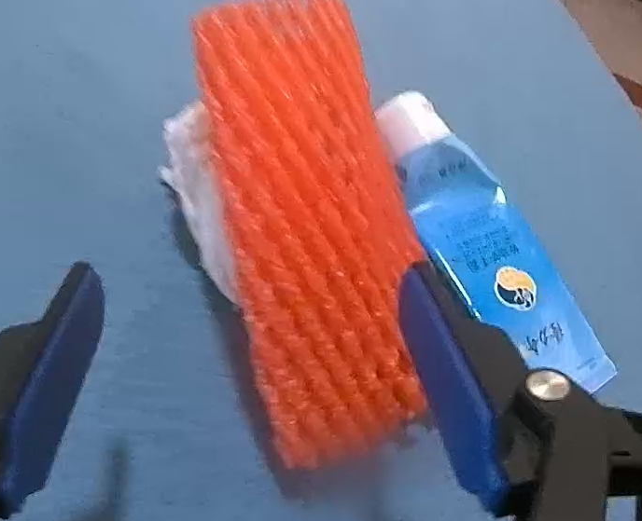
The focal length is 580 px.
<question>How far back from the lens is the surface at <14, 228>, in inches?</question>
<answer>7.4 in</answer>
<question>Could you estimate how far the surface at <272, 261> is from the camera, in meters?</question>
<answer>0.152 m</answer>
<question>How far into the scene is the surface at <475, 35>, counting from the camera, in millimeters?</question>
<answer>317 mm</answer>
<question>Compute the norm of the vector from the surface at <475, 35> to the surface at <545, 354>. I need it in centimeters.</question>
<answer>20.9 cm</answer>
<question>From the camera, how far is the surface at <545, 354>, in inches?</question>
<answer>7.5 in</answer>
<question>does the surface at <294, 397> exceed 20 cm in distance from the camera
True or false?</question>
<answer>false</answer>
